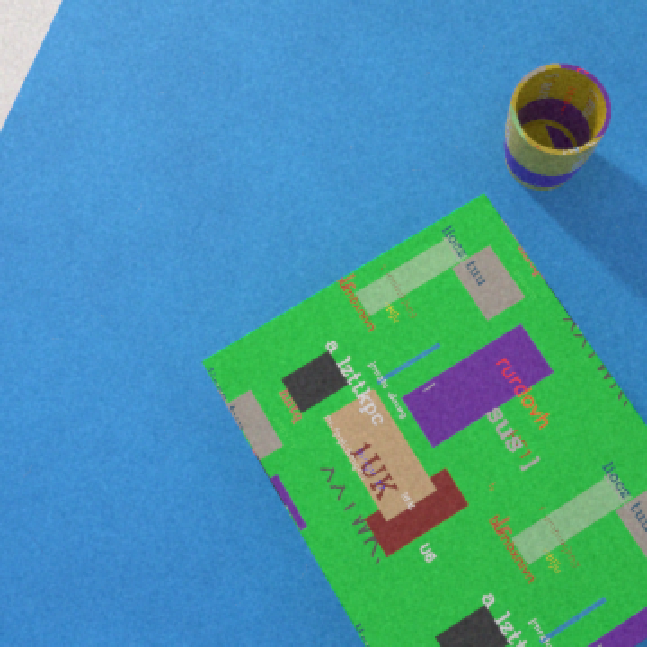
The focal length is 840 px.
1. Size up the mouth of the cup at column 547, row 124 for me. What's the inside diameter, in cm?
5
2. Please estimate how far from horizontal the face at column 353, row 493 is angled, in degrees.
0
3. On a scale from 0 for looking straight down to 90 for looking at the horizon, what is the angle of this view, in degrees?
14
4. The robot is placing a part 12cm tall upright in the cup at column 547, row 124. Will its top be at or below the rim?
No
